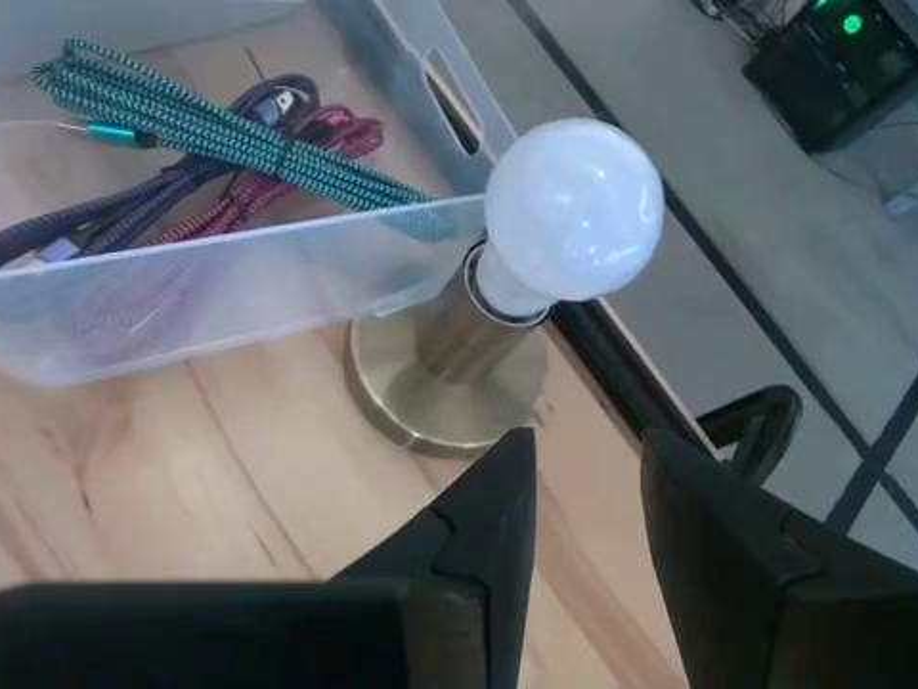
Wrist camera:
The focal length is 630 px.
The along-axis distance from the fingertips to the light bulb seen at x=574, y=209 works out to 9.5 centimeters.
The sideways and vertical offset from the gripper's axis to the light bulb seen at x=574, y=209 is 0.2 centimeters to the right and 2.8 centimeters up.
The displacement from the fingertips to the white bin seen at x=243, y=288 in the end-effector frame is 10.9 centimeters to the left, 0.0 centimeters up and 10.9 centimeters forward.
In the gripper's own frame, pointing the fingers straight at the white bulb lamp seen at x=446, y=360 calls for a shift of 4.9 centimeters to the left and 4.5 centimeters down.
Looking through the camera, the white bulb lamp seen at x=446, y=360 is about 27.1 centimeters away.
